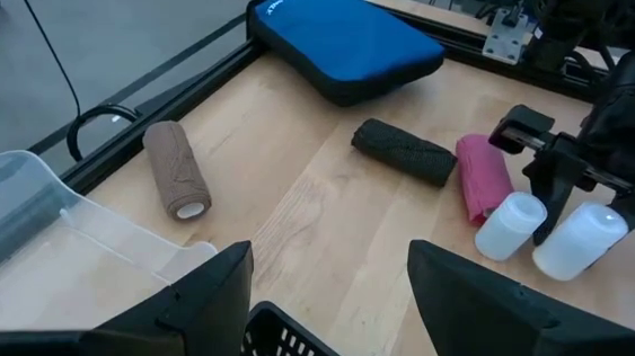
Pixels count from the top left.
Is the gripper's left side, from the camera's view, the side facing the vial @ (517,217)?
no
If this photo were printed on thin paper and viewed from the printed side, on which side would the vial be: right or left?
right
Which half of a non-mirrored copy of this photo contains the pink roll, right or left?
right
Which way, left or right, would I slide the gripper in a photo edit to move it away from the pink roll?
left
